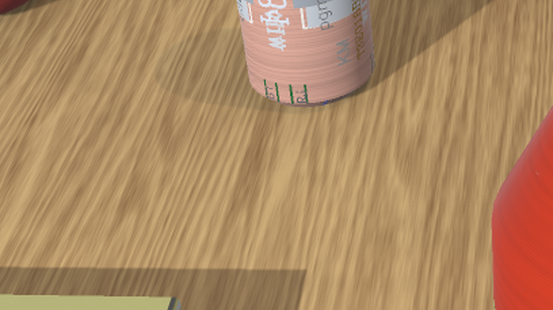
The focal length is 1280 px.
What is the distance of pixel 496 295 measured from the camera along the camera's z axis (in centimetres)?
28.6

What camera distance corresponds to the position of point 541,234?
262 mm

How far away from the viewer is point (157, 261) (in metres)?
0.54

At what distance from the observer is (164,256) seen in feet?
1.77
